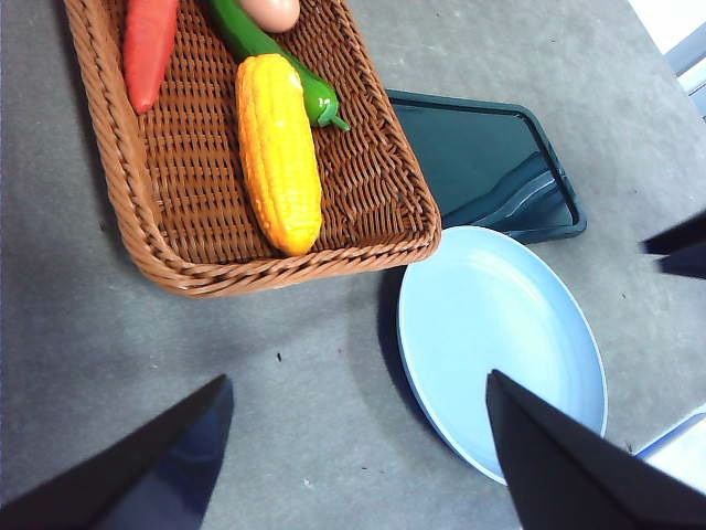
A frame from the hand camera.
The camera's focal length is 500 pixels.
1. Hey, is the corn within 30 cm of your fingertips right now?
Yep.
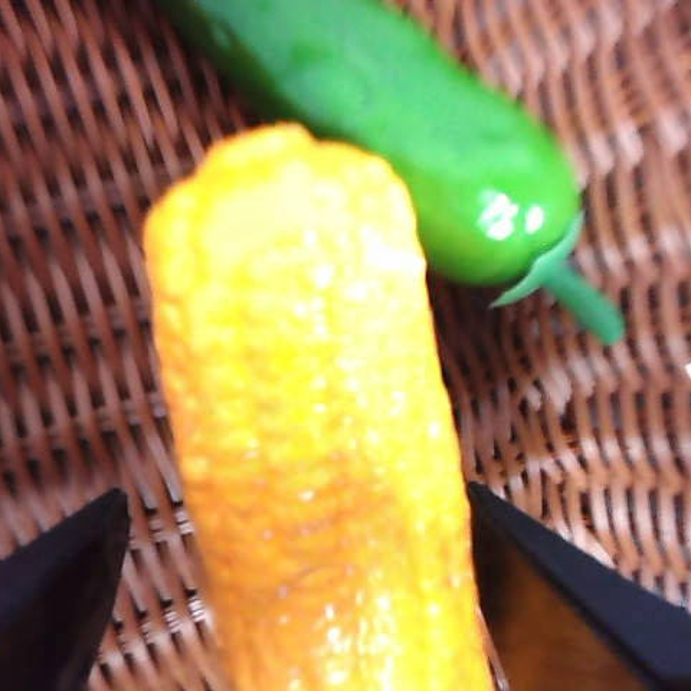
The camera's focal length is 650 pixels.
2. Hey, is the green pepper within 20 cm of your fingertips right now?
Yep.
